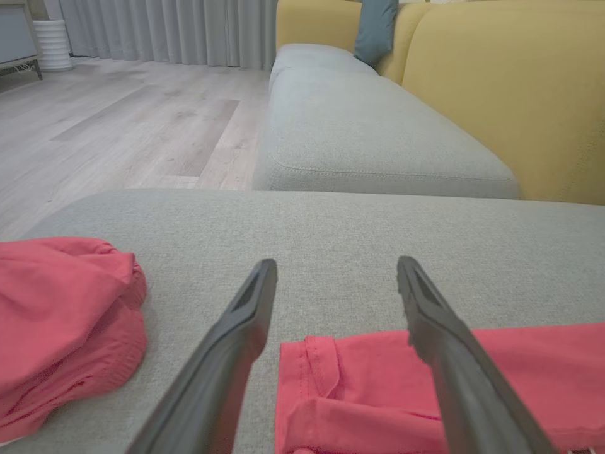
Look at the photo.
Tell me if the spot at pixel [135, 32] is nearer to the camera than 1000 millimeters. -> no
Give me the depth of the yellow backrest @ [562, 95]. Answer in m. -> 0.564
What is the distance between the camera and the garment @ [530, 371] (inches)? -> 7.1
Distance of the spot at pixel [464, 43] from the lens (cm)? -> 94.1
